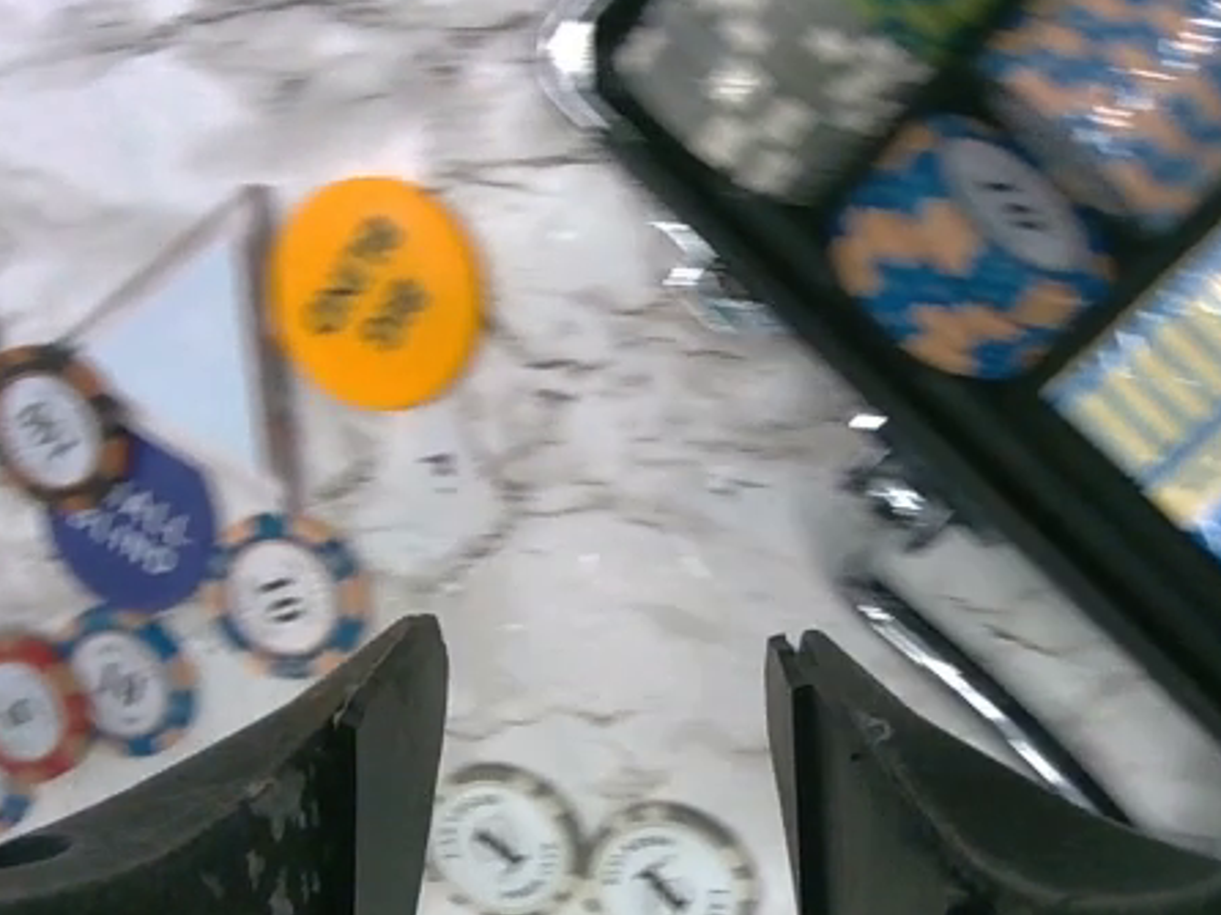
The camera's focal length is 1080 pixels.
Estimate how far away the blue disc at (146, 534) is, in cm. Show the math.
True size ~ 3.1 cm
Opposite edges: (109, 492), (196, 591)
Apparent size = sqrt((196 - 109)**2 + (591 - 492)**2) = 132 px
Depth = focal length * true size / apparent size = 1080 * 3.1 / 132 = 25.4 cm
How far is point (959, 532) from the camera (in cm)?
21.0
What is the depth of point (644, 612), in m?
0.232
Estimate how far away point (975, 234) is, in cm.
15.8
